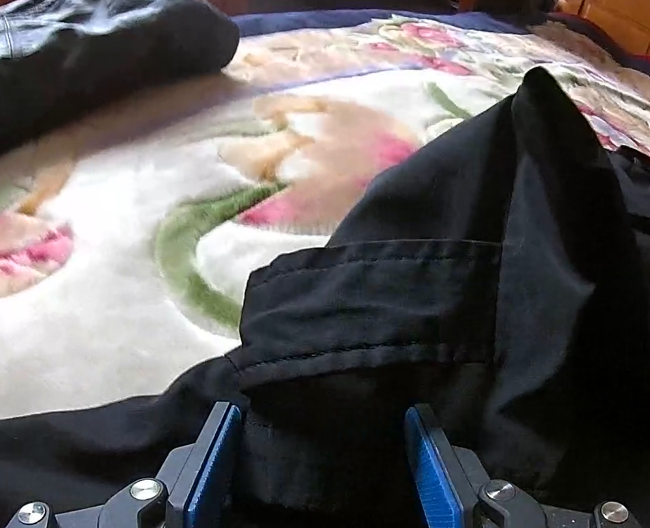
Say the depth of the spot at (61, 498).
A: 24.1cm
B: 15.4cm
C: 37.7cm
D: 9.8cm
D
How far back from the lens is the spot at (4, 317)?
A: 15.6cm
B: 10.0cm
A
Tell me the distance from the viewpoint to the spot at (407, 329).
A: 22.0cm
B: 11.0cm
B
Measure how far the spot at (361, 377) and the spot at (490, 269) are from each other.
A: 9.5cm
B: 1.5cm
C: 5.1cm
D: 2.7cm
C
